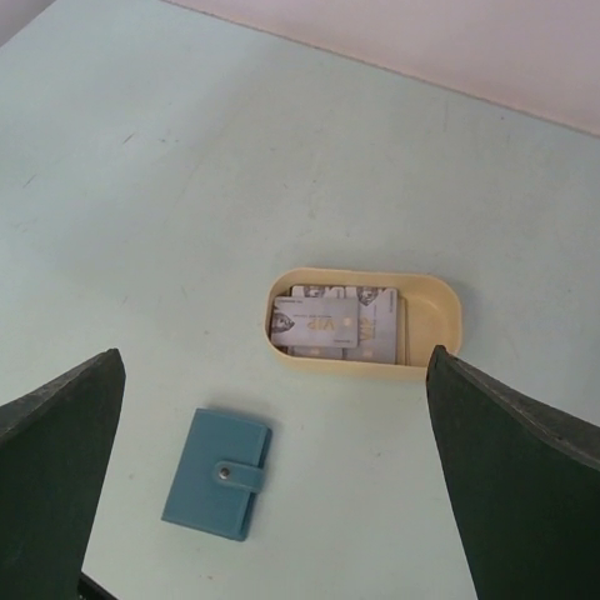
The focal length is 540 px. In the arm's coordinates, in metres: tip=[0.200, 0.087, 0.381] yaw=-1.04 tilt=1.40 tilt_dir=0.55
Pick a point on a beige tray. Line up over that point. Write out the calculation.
Beige tray: at (431, 309)
Where the gripper would land: (314, 523)
Offset right in the image: about 0.127 m
Offset up in the image: about 0.203 m
Image right, in the arm's axes = (cos(yaw), sin(yaw)) = (cos(-1.04), sin(-1.04)) = (0.506, -0.862)
Image up, in the arm's axes = (-sin(yaw), cos(yaw)) = (0.862, 0.506)
Move = offset right * image right + offset up * image up = 0.127 * (0.506, -0.862) + 0.203 * (0.862, 0.506) = (0.239, -0.007) m
Goal = tip + move = (0.200, 0.087) + (0.239, -0.007) = (0.439, 0.080) m
Length of the move = sqrt(0.239^2 + (-0.007)^2) = 0.239 m
Lined up already (within 0.02 m)? 0.239 >= 0.02, so no
